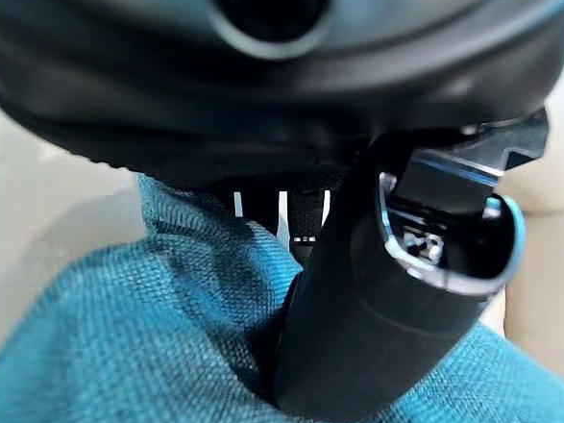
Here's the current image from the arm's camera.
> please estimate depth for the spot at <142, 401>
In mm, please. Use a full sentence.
The spot at <142, 401> is at a depth of 72 mm.
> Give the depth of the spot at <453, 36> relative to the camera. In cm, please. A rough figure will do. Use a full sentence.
The spot at <453, 36> is at a depth of 5 cm.
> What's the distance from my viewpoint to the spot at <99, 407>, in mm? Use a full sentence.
The distance between the lens and the spot at <99, 407> is 71 mm.
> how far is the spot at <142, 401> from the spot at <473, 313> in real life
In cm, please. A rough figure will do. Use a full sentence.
From the spot at <473, 313> to the spot at <142, 401> it is 8 cm.
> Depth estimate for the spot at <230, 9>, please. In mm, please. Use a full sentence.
The estimated depth of the spot at <230, 9> from the camera is 43 mm.
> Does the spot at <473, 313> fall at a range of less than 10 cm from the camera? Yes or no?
Yes.
